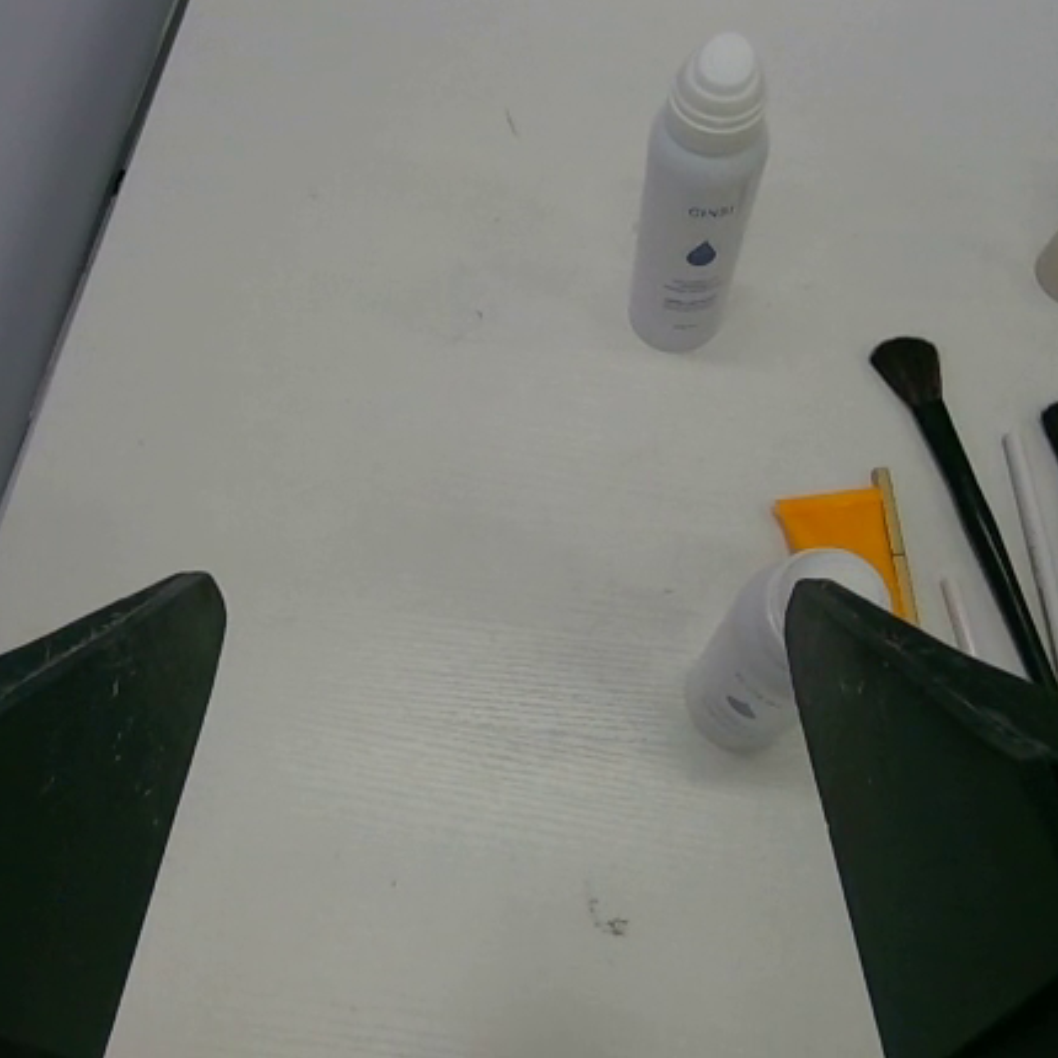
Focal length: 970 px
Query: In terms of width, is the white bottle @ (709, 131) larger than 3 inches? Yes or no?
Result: no
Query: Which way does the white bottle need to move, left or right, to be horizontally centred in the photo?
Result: left
